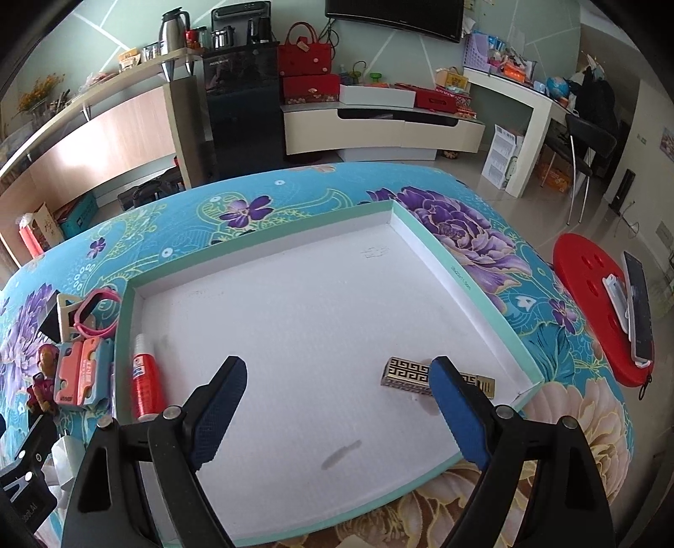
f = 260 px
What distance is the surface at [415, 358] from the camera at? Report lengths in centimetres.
18.2 cm.
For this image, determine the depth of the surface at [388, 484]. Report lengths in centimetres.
12.6 cm.
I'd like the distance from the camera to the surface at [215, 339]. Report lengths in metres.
0.190 m.
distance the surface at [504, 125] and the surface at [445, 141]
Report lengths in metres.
0.978 m.
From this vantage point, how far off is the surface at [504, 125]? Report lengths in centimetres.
155.2 cm.
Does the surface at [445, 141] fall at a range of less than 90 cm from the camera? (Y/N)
N.
